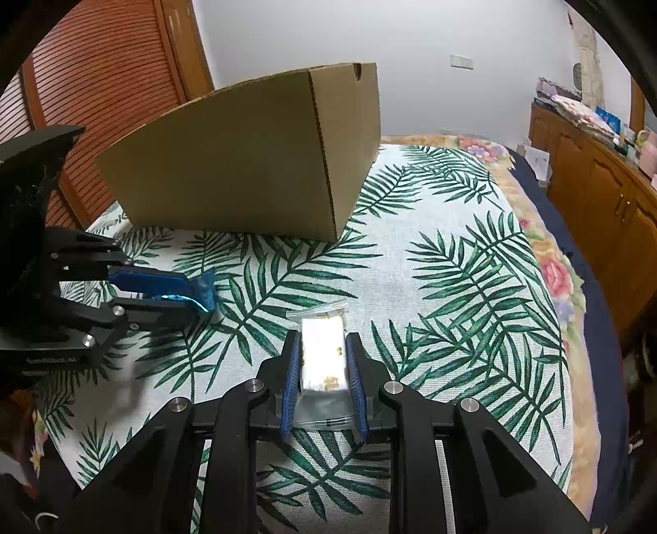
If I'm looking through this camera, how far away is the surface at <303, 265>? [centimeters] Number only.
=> 17.7
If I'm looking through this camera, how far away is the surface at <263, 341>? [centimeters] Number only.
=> 14.1
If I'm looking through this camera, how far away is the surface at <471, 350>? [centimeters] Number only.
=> 11.6
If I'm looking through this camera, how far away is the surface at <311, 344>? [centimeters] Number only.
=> 10.2
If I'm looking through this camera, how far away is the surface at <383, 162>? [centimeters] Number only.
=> 27.9
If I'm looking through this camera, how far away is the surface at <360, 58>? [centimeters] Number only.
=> 128.1
